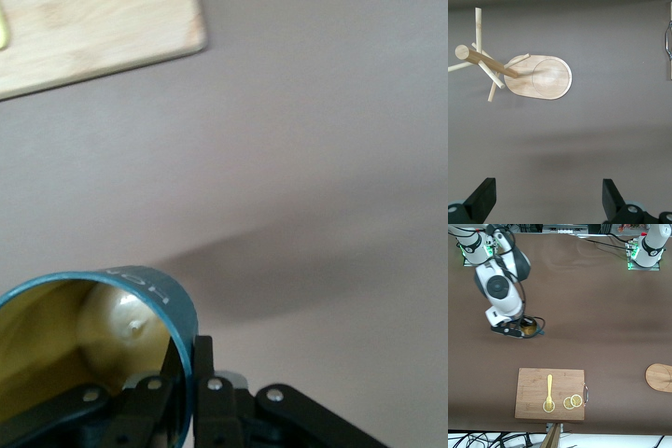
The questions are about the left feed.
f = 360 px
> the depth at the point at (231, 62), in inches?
12.0 inches.
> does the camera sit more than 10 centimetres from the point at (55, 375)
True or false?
True.
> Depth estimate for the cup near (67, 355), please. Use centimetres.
19.5 centimetres.
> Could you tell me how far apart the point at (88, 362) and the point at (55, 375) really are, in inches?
1.0 inches.
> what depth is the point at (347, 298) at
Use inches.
13.6 inches.
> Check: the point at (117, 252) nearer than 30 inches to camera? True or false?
True.
